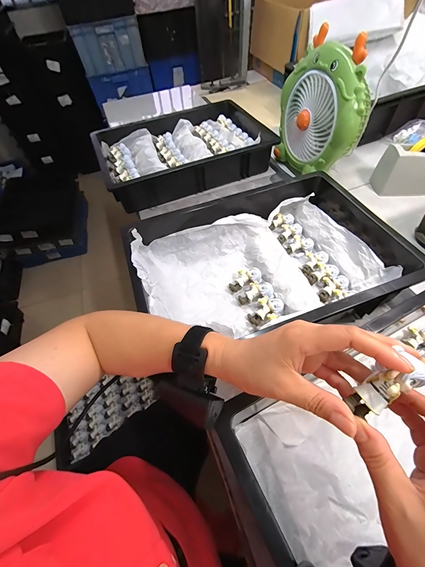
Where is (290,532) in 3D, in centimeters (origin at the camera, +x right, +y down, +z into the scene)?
(8.6, 27.4, 28.0)

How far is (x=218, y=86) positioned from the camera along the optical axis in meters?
1.029

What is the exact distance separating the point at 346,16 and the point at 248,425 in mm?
1159

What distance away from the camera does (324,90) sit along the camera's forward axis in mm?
508

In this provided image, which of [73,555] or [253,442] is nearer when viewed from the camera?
[73,555]

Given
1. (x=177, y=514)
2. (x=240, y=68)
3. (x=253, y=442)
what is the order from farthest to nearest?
(x=240, y=68) → (x=177, y=514) → (x=253, y=442)

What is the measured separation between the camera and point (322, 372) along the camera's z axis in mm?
225

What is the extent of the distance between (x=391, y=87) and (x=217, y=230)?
2.661 feet

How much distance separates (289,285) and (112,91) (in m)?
2.271

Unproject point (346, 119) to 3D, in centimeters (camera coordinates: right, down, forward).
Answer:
(25.9, -31.6, 49.0)

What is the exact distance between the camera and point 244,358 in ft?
0.694

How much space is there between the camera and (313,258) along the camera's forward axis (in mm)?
469

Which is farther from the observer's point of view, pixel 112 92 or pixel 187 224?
pixel 112 92

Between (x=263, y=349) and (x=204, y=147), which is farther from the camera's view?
(x=204, y=147)

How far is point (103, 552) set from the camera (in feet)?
0.651

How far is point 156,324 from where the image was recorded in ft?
0.914

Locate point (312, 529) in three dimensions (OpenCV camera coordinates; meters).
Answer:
(0.110, 0.271, 0.280)

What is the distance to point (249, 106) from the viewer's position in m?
0.955

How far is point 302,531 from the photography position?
0.280m

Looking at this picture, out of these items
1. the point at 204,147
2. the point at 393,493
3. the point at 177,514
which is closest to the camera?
the point at 393,493

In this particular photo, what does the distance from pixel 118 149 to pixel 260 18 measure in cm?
76.5

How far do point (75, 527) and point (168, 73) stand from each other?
2.352 metres

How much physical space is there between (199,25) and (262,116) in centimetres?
96.2
